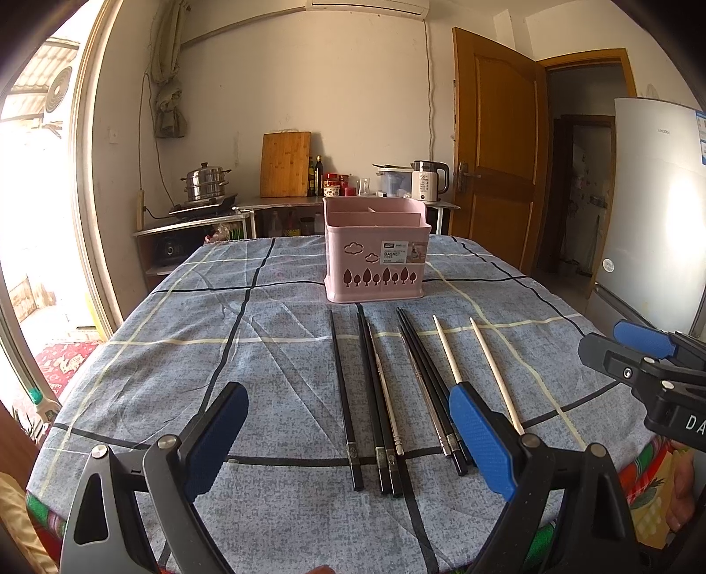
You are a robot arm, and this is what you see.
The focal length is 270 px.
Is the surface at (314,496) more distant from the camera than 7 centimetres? Yes
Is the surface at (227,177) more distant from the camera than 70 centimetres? Yes
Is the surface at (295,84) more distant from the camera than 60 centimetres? Yes
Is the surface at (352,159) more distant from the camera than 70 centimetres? Yes
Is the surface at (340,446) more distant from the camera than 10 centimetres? Yes
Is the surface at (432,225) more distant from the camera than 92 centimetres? Yes
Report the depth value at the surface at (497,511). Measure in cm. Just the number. 13
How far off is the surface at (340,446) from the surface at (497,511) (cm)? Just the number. 13
